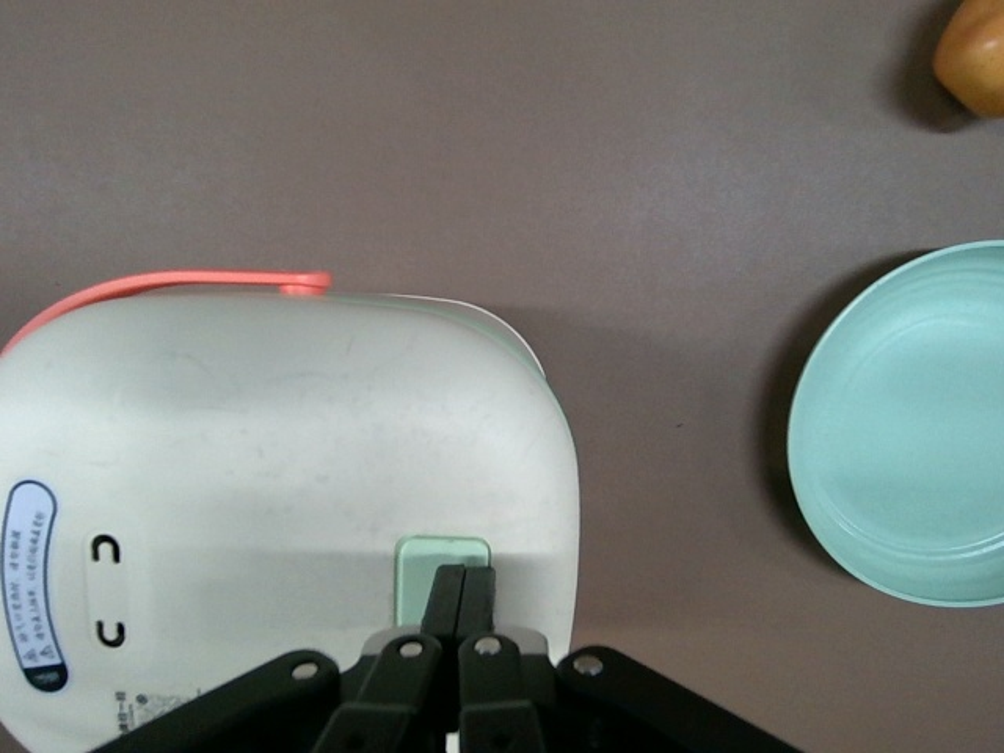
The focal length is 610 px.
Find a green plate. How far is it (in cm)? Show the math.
Location: (898, 408)
Edges: (895, 270), (895, 595)
Span in the image = 595 - 270 = 325 px
Real span ~ 17.9 cm
Distance from the camera = focal length * real span / span in the image = 610 * 17.9 / 325 = 33.6 cm
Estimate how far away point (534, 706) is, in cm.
8.5
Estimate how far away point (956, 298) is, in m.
0.317
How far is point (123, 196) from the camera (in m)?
0.326
